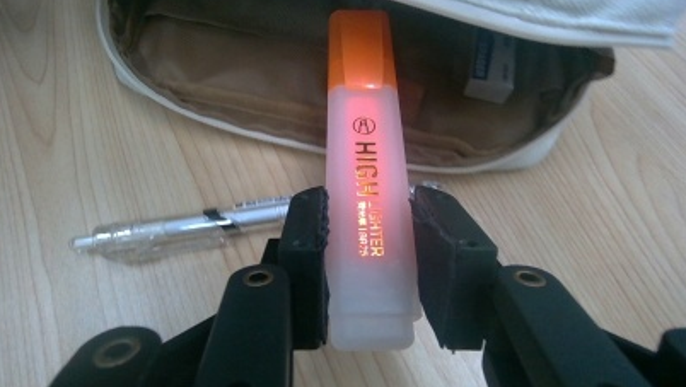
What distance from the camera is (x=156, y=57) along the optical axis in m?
0.18

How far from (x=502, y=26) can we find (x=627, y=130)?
10.2cm

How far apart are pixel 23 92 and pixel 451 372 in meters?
0.23

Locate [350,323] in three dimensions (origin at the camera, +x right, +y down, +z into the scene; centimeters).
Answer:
(0.2, 2.8, 8.1)

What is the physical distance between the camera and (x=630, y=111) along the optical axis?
0.17 metres

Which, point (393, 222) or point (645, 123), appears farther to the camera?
point (645, 123)

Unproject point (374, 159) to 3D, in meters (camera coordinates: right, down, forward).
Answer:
(0.008, -0.008, 0.092)

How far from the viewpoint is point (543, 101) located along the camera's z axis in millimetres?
169

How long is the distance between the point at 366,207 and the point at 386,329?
28 millimetres

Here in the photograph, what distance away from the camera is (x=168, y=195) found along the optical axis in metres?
0.16

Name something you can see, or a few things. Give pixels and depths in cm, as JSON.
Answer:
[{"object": "small white eraser", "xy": [492, 69], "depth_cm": 16.3}, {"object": "orange highlighter", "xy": [364, 162], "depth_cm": 9.2}]

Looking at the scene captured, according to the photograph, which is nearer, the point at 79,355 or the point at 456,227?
the point at 79,355

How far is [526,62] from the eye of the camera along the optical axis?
16.9 centimetres

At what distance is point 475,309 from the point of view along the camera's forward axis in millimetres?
73

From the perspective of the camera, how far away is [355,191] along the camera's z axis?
3.50 inches

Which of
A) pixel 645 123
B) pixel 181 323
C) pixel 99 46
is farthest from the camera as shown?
pixel 99 46

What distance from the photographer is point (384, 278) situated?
8.2 centimetres

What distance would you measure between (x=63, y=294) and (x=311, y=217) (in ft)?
0.40
